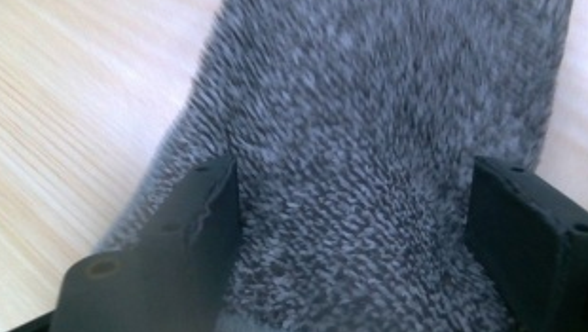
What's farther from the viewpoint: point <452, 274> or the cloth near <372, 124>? the cloth near <372, 124>
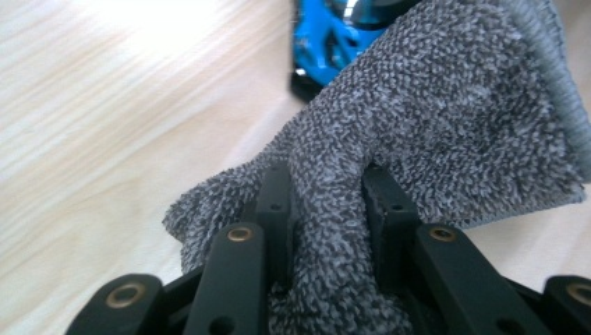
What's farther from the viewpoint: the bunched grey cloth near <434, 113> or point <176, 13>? point <176, 13>
